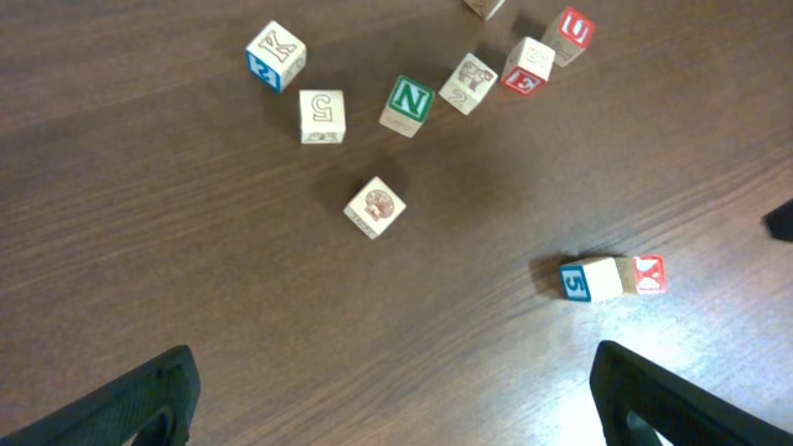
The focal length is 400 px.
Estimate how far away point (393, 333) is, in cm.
29.9
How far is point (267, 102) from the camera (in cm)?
30.4
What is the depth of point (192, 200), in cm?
28.0
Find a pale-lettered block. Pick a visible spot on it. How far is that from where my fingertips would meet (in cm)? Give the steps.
Where the fingertips would meet: at (393, 366), depth: about 9.5 cm
Pale-lettered block: at (276, 53), depth: about 28.0 cm
Ahead = object depth - fingertip depth = 28.0 - 9.5 = 18.5 cm
Right of the fingertips: about -8.4 cm
Down from the fingertips: about -15.3 cm
Distance = sqrt(ahead^2 + right^2 + down^2) = sqrt(18.5^2 + (-8.4)^2 + (-15.3)^2) = 25.4 cm
